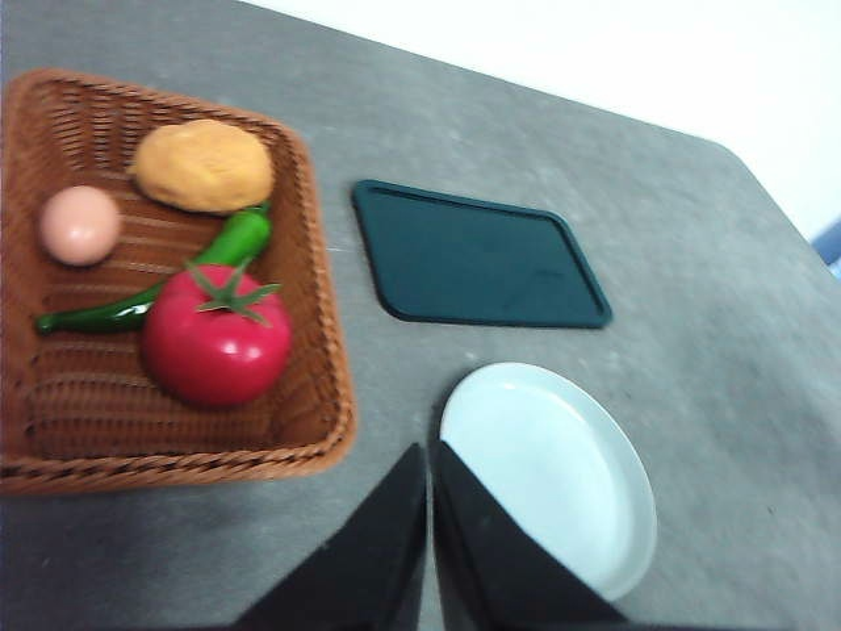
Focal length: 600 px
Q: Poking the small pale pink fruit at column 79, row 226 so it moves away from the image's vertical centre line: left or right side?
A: right
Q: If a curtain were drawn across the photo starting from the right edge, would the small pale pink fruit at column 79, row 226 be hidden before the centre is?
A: no
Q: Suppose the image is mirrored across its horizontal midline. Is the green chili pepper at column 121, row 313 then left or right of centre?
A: left
